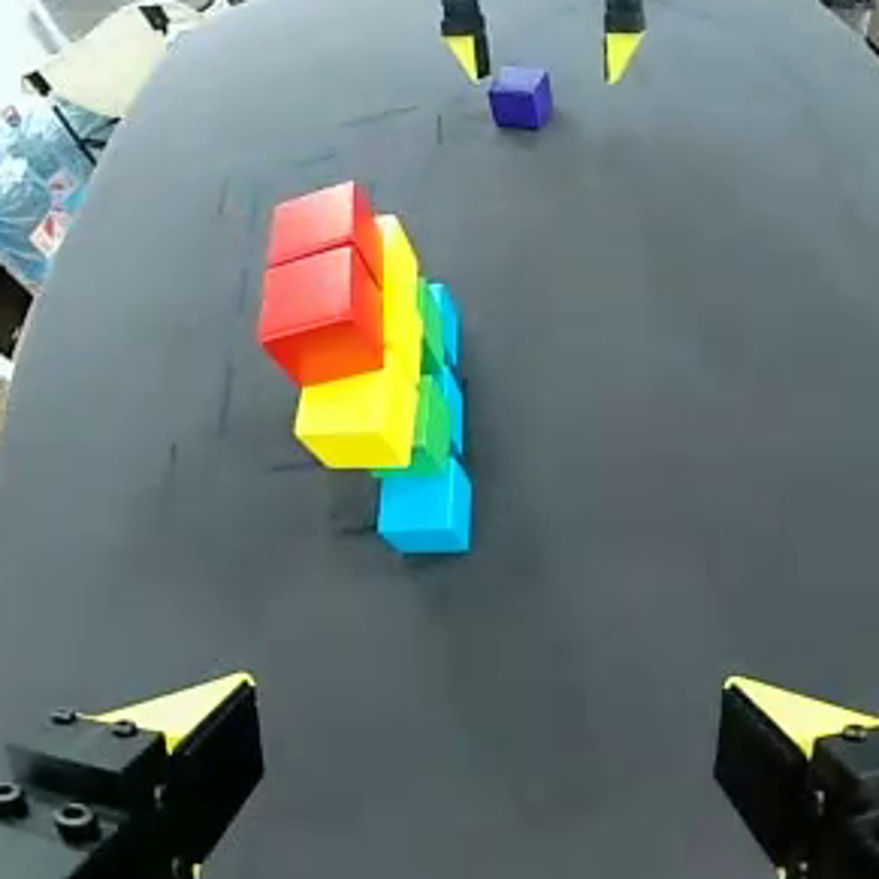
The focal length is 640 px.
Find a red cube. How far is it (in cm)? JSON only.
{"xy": [318, 327], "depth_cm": 17.8}
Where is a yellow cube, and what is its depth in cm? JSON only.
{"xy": [357, 418], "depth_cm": 19.5}
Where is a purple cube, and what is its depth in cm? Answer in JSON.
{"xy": [521, 92], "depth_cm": 34.2}
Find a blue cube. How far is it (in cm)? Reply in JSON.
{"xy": [427, 508], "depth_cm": 24.1}
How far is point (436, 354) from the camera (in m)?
0.255
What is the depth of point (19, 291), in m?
1.647
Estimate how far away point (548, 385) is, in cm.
28.8
